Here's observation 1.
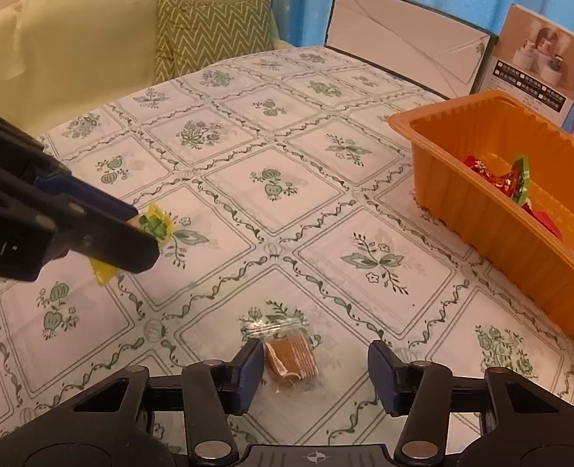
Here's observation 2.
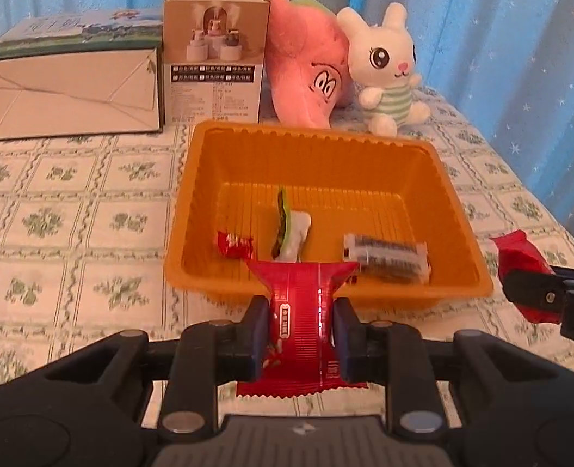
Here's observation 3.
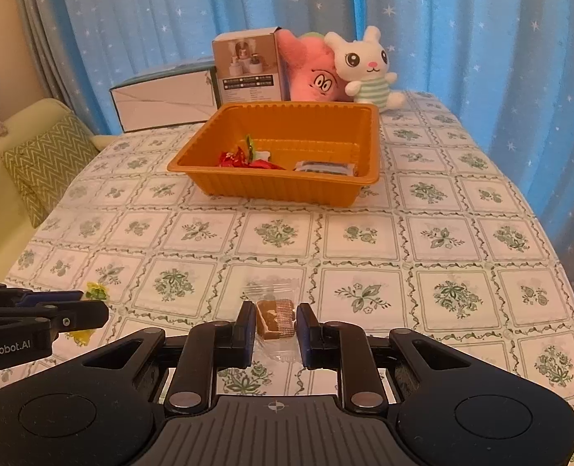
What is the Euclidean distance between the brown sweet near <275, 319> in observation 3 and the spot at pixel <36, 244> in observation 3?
0.505 m

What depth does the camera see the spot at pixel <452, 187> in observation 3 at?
0.406 m

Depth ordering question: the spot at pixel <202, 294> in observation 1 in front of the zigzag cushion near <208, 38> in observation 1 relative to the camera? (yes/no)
yes

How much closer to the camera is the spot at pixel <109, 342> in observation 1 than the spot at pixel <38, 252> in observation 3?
0.228 m

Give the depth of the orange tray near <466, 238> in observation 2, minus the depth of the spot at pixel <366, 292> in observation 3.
0.061 m

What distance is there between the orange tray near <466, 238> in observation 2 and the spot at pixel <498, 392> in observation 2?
0.324 m

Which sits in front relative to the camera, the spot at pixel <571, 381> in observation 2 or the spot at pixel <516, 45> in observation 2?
the spot at pixel <571, 381> in observation 2

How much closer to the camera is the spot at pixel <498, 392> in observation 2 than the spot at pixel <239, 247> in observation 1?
0.155 m

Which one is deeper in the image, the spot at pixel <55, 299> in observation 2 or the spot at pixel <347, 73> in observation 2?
the spot at pixel <347, 73> in observation 2

